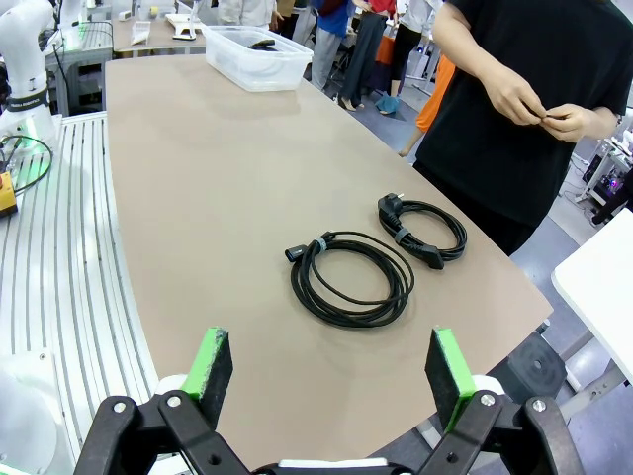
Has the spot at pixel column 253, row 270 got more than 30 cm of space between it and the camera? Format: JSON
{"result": true}

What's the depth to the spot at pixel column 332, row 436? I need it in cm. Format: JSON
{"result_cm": 30.9}

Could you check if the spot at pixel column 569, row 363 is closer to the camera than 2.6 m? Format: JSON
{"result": true}

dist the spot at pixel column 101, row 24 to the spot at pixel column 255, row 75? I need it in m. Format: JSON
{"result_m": 2.120}

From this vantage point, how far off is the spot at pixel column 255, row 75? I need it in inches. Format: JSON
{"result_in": 32.1}

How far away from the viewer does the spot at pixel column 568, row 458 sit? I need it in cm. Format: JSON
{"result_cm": 6.1}

